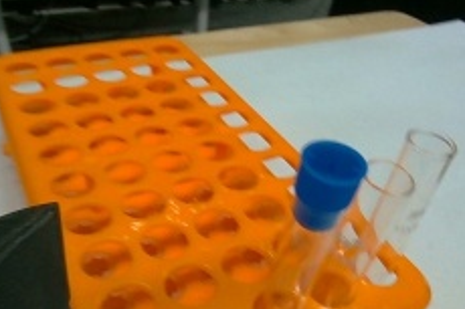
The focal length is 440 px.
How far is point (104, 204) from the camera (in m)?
0.178
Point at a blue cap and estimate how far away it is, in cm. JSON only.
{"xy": [332, 170], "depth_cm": 10.8}
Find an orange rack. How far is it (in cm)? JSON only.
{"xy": [142, 148], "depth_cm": 21.0}
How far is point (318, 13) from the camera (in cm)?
238.7
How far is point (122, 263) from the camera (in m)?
0.161
